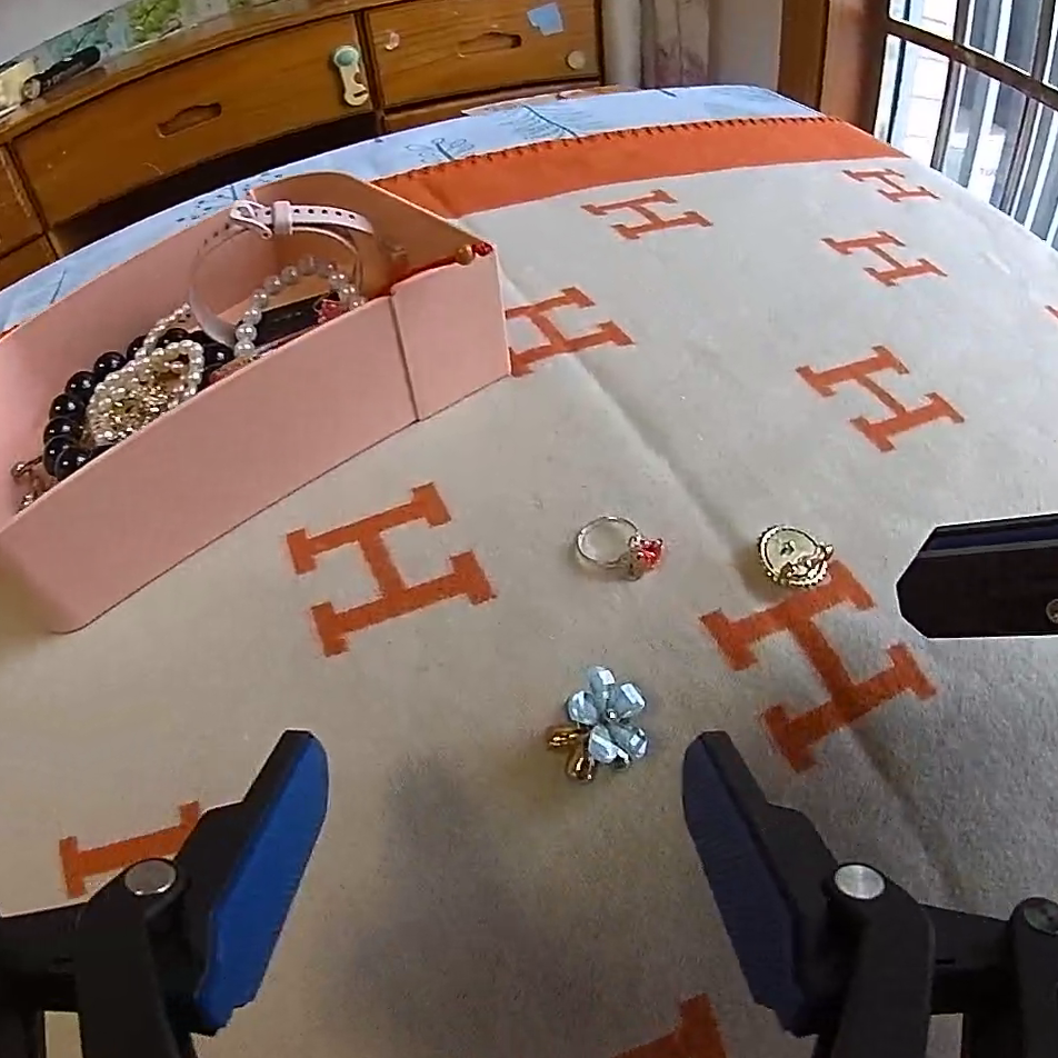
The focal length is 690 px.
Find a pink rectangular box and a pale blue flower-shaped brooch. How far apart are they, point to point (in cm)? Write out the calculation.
Pink rectangular box: pixel (422, 347), depth ≈ 19.2 cm
Pale blue flower-shaped brooch: pixel (601, 738), depth ≈ 13.5 cm
Offset in the image plane ≈ 10.8 cm
Depth offset = 19.2 - 13.5 = 5.7 cm
Distance = sqrt(offset in the image plane^2 + depth offset^2) = sqrt(10.8^2 + 5.7^2) = 12.2 cm
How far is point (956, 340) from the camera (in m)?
0.217
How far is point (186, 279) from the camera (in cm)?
24.5
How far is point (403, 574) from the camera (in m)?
0.178
